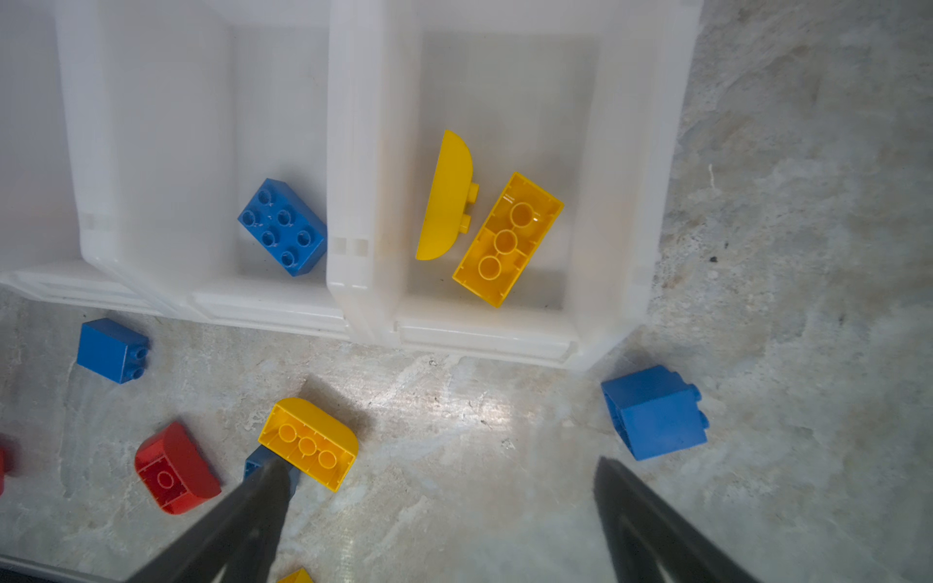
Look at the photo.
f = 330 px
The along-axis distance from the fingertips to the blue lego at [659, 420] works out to 7 centimetres.
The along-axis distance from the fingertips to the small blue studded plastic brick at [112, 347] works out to 13 centimetres.
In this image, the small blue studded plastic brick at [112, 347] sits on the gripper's left.
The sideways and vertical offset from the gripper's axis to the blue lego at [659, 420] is 12 centimetres to the right and 5 centimetres down.
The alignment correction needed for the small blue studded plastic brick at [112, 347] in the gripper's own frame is 25 centimetres to the left and 5 centimetres down.
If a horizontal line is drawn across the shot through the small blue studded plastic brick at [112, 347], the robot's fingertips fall below it.
